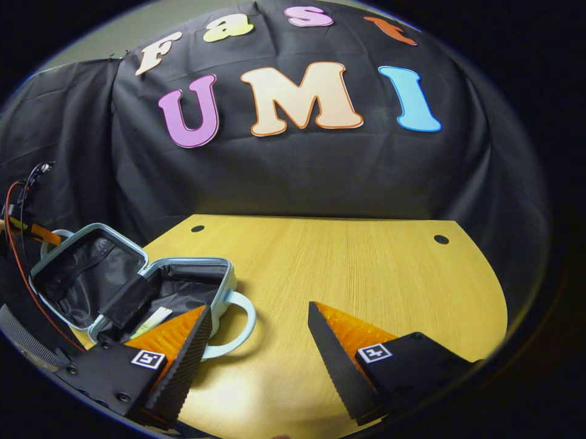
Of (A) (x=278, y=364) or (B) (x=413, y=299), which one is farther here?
(B) (x=413, y=299)

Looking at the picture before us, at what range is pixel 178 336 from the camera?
0.265 ft

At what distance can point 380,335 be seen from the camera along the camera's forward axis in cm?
9.0

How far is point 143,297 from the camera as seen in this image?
0.304 m

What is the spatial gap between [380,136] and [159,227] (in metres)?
1.095

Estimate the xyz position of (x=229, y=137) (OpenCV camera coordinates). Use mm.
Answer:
(-212, -335, 617)

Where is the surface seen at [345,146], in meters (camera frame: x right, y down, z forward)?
(0.182, -0.268, 0.591)

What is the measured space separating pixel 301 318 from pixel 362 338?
280 mm

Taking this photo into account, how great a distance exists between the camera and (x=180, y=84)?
0.516m

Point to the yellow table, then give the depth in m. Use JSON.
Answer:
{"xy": [354, 274], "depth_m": 0.444}

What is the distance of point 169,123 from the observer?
596 millimetres

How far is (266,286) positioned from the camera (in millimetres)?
421

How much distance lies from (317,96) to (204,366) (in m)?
0.839

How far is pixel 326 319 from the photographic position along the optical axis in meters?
0.116

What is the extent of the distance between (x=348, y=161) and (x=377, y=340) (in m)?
0.619

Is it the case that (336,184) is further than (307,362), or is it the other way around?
(336,184)

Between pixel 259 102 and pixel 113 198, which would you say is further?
pixel 113 198

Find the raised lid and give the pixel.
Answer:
(49, 256)

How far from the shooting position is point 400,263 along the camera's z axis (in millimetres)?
458

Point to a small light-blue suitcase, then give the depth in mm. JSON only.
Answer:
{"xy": [223, 286], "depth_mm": 312}
